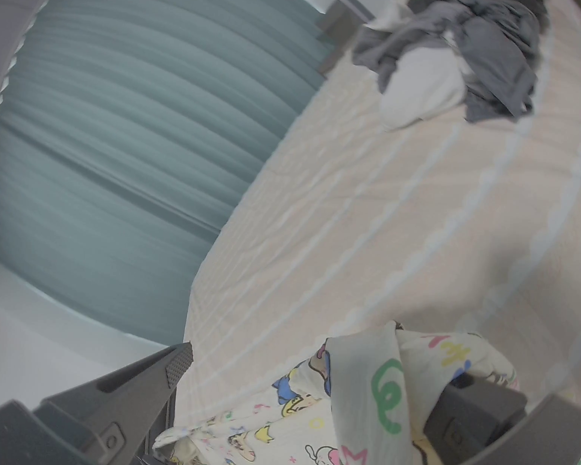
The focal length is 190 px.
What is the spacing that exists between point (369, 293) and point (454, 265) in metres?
0.09

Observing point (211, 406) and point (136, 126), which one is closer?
point (211, 406)

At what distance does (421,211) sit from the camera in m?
0.19

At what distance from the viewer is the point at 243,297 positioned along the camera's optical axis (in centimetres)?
45.2

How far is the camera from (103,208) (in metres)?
1.04

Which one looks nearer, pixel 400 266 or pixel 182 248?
pixel 400 266

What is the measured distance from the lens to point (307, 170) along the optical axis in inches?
19.44

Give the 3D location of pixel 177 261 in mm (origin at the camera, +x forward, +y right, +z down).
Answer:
(1392, -904, 220)

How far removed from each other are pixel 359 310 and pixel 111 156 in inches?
61.68

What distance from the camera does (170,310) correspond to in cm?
159.8

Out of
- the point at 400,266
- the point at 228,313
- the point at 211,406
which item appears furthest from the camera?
the point at 228,313

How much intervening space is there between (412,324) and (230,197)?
51.63 inches

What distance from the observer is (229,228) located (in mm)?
961

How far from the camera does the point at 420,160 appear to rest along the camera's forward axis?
21.9cm

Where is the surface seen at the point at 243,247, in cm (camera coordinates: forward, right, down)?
(63.3, -15.7, 4.9)

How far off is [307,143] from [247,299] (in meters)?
0.50

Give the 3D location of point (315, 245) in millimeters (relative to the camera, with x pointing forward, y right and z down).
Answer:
(322, 41, 21)

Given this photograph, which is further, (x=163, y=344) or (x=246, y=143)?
(x=163, y=344)

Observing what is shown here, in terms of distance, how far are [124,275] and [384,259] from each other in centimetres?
191.6

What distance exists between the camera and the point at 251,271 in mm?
485

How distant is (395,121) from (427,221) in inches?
7.38

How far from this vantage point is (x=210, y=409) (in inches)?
12.66

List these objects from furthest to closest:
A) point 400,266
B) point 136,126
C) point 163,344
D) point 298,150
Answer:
point 163,344
point 136,126
point 298,150
point 400,266
